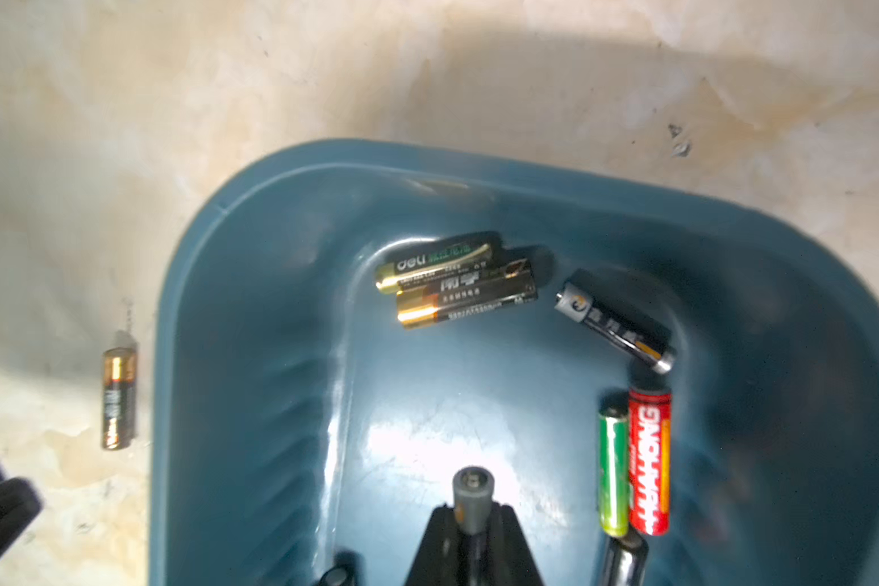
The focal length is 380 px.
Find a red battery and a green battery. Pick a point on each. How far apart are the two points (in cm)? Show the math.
Red battery: pixel (649, 461), depth ≈ 13.0 cm
Green battery: pixel (614, 469), depth ≈ 13.5 cm
Difference across the image ≈ 1.1 cm
Depth difference = 13.5 − 13.0 = 0.5 cm
Total distance = √(difference across the image² + depth difference²) = √(1.1² + 0.5²) = 1.2 cm
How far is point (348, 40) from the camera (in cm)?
13.6
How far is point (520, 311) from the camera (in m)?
0.138
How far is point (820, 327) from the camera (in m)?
0.081
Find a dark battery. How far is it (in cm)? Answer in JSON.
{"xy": [614, 327], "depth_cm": 12.7}
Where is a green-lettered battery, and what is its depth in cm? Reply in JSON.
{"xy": [440, 261], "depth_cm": 13.1}
